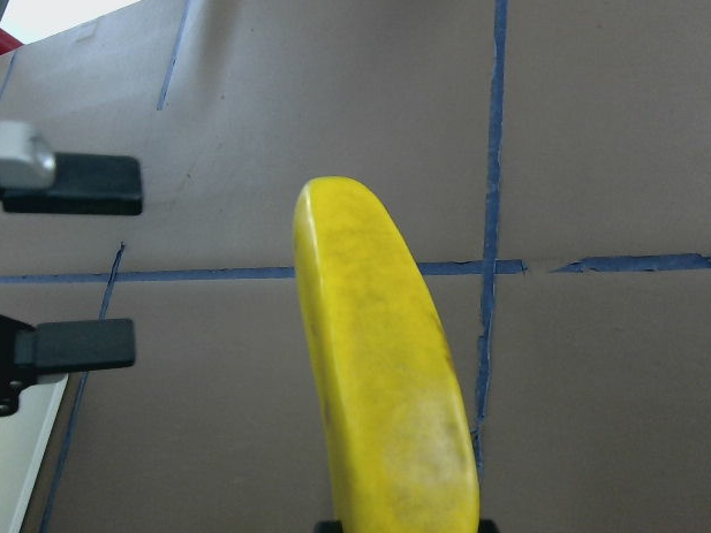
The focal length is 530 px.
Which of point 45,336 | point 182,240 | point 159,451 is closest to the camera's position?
point 45,336

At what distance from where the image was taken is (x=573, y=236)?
0.352 meters

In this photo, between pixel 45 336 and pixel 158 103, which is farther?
pixel 158 103

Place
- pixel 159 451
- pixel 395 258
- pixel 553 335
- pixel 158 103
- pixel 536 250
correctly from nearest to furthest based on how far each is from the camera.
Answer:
pixel 395 258 → pixel 553 335 → pixel 536 250 → pixel 159 451 → pixel 158 103

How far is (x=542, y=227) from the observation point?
1.194 feet

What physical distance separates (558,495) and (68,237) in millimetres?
578

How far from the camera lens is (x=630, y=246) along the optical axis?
1.093 ft

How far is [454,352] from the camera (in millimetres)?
365

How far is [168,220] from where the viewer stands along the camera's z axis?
55.0 cm

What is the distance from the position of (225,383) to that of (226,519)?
0.341 feet

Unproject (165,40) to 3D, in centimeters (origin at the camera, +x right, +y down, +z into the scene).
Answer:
(-23.7, -28.2, 66.4)

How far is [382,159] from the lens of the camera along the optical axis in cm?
44.7

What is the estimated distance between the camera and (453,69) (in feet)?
1.449

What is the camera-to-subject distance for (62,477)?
502 mm

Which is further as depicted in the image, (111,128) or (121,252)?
(111,128)

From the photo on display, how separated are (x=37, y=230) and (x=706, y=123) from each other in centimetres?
70.2

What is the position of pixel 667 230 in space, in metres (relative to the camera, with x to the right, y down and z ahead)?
(0.192, -0.022, 0.327)

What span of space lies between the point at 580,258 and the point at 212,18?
514 mm

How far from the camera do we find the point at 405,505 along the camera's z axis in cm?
12.2

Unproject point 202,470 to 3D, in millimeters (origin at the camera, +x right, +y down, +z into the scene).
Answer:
(-124, 165, 431)

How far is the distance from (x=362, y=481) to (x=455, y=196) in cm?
30.5

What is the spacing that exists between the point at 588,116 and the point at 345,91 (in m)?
0.217
